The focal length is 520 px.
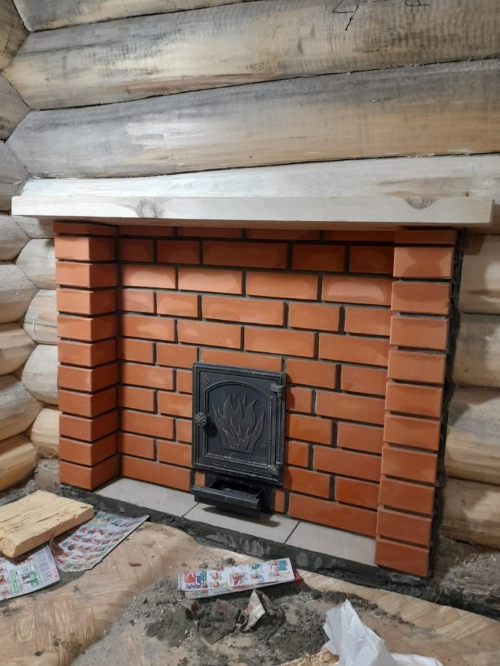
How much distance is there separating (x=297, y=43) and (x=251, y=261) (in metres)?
0.78

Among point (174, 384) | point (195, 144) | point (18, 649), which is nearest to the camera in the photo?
point (18, 649)

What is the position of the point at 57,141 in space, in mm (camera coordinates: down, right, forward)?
(-819, -826, 2247)

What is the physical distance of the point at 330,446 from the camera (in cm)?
205

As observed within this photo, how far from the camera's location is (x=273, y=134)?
1840 mm

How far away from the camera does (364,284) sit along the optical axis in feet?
6.30

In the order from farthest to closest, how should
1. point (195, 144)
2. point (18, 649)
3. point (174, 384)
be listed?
point (174, 384) > point (195, 144) > point (18, 649)

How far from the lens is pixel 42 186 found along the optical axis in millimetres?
2323

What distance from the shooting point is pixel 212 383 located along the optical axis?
86.6 inches

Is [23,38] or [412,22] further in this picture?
[23,38]

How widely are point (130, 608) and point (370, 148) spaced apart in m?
1.76

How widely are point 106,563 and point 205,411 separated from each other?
688mm

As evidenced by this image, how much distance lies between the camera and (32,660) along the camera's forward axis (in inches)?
61.0

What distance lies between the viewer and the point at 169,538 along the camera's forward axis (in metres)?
2.12

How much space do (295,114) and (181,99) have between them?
475 mm

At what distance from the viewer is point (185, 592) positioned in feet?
6.03

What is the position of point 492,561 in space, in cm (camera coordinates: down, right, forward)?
(78, 83, 177)

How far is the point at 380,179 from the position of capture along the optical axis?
5.65 feet

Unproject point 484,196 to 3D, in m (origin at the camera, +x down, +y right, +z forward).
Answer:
(-0.40, 0.69, 1.52)

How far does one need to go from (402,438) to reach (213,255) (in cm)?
103

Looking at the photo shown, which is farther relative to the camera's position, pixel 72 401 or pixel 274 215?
pixel 72 401

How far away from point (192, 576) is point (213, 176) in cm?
148
